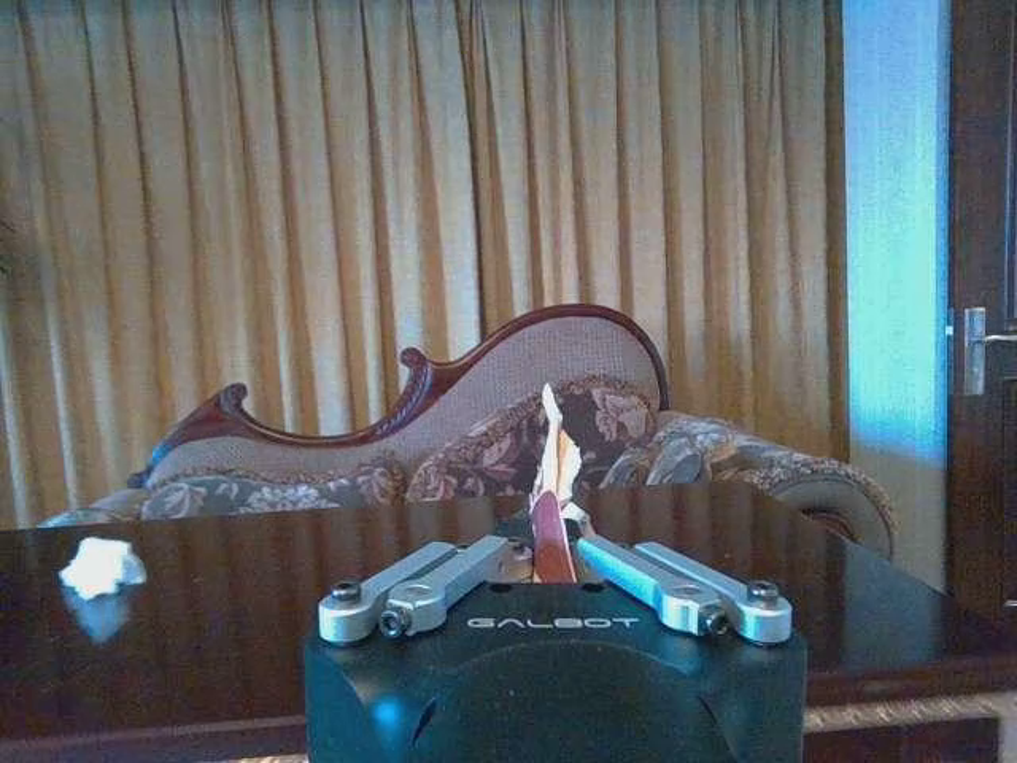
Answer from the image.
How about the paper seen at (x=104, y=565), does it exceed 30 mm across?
yes
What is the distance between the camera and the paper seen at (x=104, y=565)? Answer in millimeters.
573 mm
